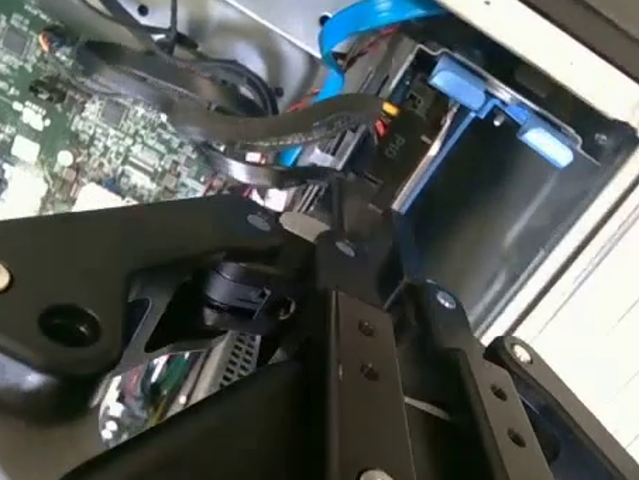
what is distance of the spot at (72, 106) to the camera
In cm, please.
31.4 centimetres
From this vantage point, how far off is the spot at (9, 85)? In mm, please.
313 millimetres
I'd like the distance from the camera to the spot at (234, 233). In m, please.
0.106 metres
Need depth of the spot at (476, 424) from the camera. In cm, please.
8.4 centimetres
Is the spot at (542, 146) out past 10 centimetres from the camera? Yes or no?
yes
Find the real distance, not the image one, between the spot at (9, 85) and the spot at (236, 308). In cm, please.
27.5 centimetres
